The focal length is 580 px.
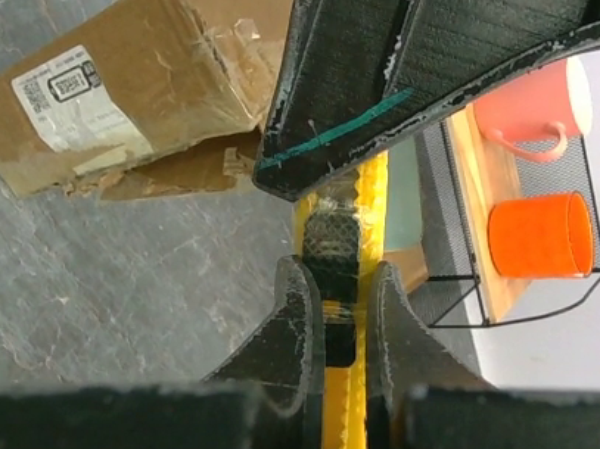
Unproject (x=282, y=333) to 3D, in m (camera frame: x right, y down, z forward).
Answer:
(-0.003, 0.018, 0.096)

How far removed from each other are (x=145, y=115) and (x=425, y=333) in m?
0.224

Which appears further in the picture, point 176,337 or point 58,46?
point 176,337

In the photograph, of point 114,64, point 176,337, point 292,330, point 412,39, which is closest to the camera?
point 292,330

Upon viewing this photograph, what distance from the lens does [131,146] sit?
30.7cm

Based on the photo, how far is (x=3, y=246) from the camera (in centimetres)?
39.9

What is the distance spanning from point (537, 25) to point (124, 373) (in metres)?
0.419

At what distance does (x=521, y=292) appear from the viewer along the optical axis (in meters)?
0.633

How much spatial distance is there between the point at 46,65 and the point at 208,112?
4.02 inches

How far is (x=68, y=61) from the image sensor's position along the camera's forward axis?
0.953 feet

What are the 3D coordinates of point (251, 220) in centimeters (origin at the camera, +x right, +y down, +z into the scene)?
(-4.6, -0.5, 56.8)

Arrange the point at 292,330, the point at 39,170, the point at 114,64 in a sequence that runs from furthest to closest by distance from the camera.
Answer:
1. the point at 39,170
2. the point at 114,64
3. the point at 292,330

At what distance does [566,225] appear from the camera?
0.521 metres

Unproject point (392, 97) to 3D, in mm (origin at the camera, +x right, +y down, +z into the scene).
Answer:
(21, -28, 125)

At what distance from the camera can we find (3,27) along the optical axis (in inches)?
16.10

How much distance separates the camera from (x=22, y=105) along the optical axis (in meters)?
0.331

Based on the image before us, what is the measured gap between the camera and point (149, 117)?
283 millimetres

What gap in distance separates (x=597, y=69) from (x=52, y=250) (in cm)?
65.7

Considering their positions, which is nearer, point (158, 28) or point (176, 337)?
point (158, 28)

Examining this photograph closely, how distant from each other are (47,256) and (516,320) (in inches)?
26.96

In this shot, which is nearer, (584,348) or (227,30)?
(227,30)

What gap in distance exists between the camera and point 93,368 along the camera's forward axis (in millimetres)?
438

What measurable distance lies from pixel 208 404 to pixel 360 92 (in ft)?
0.336
